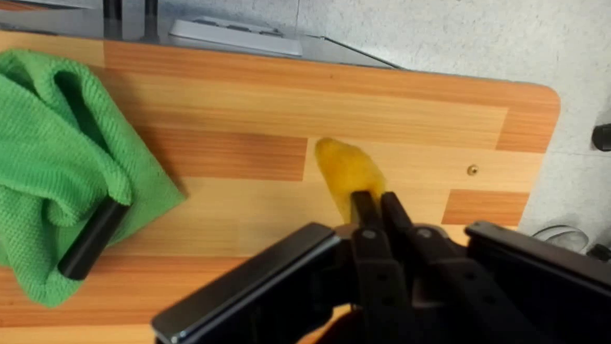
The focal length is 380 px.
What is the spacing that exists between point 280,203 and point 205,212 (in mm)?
49

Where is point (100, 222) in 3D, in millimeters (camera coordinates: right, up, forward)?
(-108, -26, 203)

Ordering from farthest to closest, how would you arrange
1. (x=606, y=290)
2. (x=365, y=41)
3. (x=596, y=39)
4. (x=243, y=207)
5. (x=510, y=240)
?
(x=596, y=39) > (x=365, y=41) > (x=243, y=207) > (x=510, y=240) > (x=606, y=290)

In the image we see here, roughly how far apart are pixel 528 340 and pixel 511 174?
0.217 meters

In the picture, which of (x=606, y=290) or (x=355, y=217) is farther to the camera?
(x=355, y=217)

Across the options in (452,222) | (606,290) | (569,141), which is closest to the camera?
(606,290)

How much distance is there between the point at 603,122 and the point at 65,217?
1127mm

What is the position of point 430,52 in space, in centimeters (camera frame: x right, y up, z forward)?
(26.2, 24.9, 79.7)

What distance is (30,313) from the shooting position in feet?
0.870

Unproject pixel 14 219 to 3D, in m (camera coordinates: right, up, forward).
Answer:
(-0.143, -0.023, 0.191)

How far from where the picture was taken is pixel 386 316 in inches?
3.10

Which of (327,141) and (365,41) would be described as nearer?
(327,141)

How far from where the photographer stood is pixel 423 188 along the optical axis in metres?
0.257

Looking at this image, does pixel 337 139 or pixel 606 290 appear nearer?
pixel 606 290

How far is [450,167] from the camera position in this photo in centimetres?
25.3

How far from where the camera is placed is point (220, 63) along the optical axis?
0.702ft

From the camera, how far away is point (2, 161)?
18.1cm

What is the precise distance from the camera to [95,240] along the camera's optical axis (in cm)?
20.4

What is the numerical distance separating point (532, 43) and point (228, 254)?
84.1 cm

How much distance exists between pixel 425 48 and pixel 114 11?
61.1 cm

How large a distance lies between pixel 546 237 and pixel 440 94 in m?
1.018

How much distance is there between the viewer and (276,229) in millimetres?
258

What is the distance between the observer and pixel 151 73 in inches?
8.33
